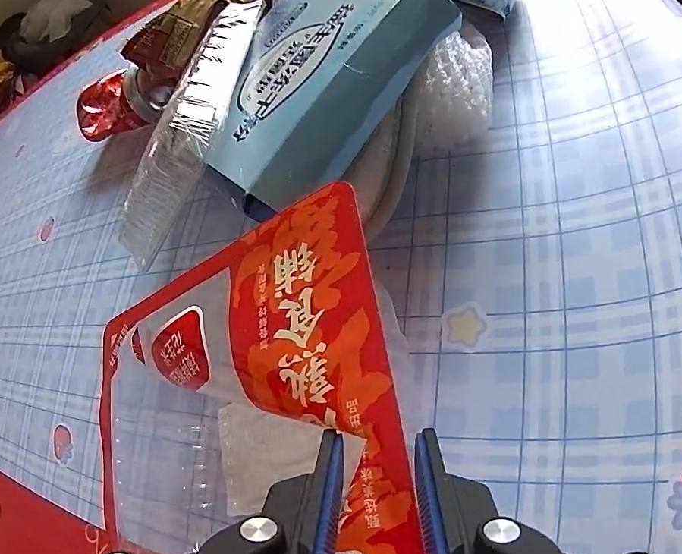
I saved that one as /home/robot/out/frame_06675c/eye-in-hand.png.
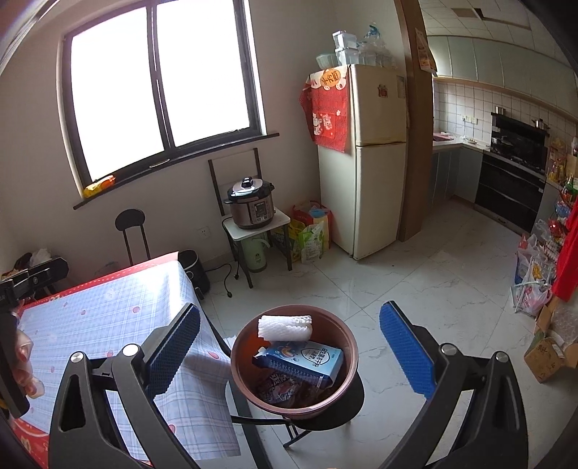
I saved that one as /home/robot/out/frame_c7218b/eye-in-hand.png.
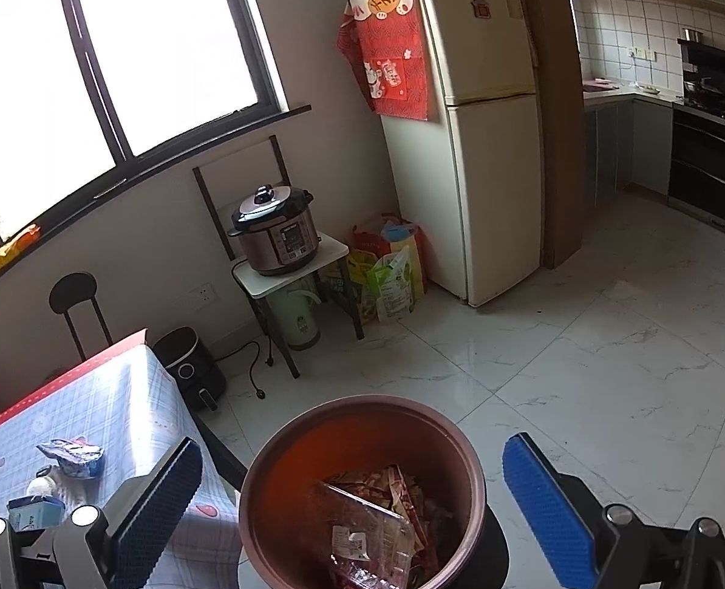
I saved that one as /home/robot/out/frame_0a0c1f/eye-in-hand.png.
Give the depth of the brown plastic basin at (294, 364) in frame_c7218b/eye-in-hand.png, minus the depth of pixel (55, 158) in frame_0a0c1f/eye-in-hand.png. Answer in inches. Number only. -26.9
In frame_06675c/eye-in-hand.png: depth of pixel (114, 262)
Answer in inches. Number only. 12.6
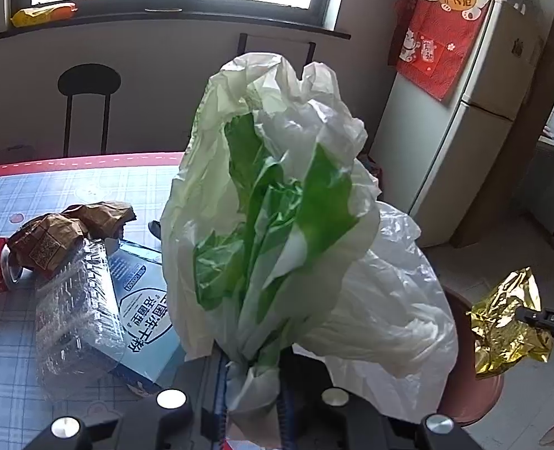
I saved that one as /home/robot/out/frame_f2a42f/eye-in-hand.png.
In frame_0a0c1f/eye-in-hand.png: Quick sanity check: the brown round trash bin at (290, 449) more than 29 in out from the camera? No.
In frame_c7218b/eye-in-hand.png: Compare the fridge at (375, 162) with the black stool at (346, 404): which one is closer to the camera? black stool
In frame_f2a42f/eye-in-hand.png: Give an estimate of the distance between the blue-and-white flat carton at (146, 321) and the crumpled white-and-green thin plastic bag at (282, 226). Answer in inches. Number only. 9.8
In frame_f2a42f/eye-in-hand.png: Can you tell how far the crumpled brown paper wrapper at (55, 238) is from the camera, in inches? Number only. 13.2
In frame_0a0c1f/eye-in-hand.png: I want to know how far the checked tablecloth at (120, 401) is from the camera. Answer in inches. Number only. 18.8
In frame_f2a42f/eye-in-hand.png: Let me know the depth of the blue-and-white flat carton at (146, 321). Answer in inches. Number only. 11.3
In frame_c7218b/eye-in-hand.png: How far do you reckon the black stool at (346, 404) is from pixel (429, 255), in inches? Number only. 60.3
